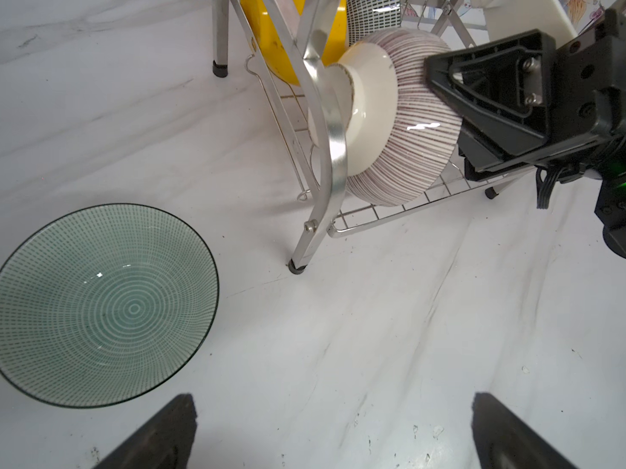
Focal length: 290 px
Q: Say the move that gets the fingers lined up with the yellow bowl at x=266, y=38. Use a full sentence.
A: Centering the claw on the yellow bowl at x=266, y=38 means moving it 51 mm left and 125 mm up.
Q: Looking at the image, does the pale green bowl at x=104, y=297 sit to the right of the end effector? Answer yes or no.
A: no
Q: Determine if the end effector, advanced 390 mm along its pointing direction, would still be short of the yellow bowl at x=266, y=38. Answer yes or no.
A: no
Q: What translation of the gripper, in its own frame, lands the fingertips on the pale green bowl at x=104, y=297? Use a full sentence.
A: The fingertips will meet the pale green bowl at x=104, y=297 after a gripper-frame move of 161 mm left, 32 mm down and 107 mm forward.
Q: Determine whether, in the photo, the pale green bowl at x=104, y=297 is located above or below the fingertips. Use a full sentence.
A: In the photo, the pale green bowl at x=104, y=297 is above the fingertips.
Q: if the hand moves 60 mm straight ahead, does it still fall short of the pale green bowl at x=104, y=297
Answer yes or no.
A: yes
